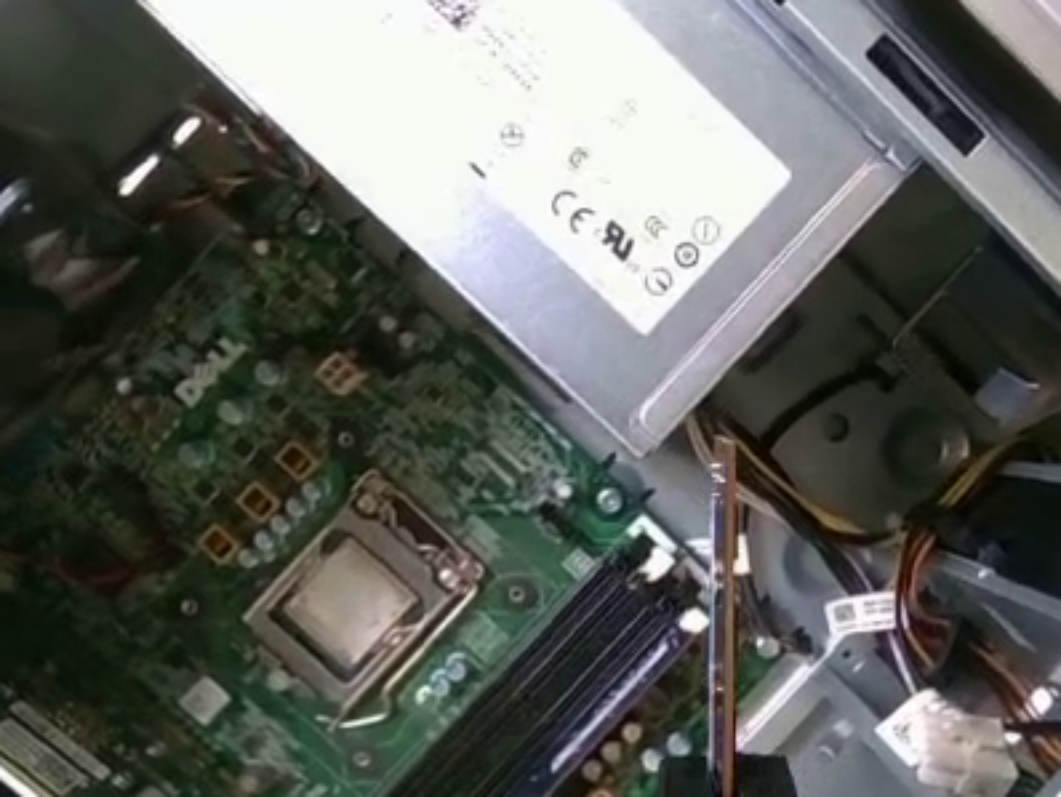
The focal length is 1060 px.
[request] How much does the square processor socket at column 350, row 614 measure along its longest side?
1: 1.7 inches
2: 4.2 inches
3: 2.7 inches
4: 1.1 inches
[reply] 3
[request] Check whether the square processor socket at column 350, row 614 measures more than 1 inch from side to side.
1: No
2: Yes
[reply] 2
